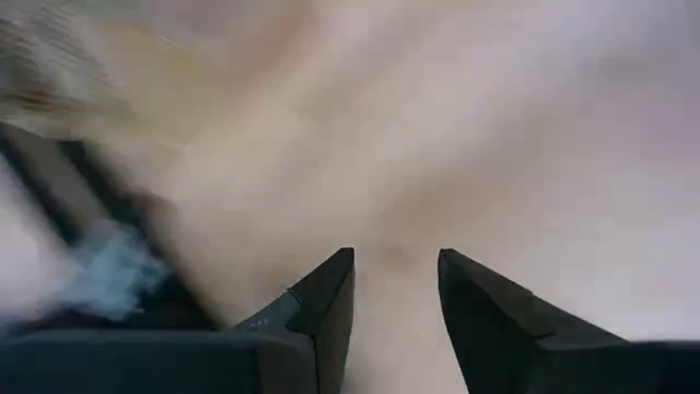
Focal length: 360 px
Need the farther of the spot at pixel column 45, row 194 and the spot at pixel column 488, row 320 from the camera.
[A] the spot at pixel column 45, row 194 [B] the spot at pixel column 488, row 320
Answer: A
what depth is the spot at pixel column 350, row 228 at
[A] 42.8 inches [B] 5.3 inches [C] 10.6 inches [D] 21.3 inches
Answer: C
please estimate depth for the spot at pixel column 109, row 26
[A] 6.8 inches [B] 11.3 inches
Answer: B
How far does the spot at pixel column 242, row 51 lie from the point of view of this shot?
[A] 10.6 inches [B] 6.4 inches [C] 3.8 inches
Answer: A
Distance between the spot at pixel column 242, row 51 and the spot at pixel column 350, row 228 please
[A] 6.2 inches [B] 9.4 inches
Answer: A
